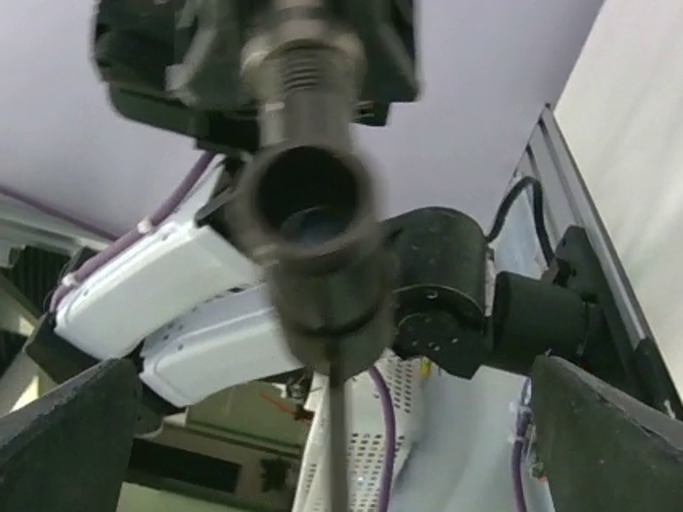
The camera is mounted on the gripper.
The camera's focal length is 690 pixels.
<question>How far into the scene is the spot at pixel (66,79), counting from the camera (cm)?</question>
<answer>71.6</answer>
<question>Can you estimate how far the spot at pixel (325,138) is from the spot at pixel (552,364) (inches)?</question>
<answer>2.5</answer>
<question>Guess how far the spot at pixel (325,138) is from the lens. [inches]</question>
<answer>4.9</answer>
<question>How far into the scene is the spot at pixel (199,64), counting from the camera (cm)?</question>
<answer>18.8</answer>
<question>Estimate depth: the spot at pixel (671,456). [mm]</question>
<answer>89</answer>
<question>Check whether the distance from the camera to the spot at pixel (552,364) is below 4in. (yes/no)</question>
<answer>No.</answer>
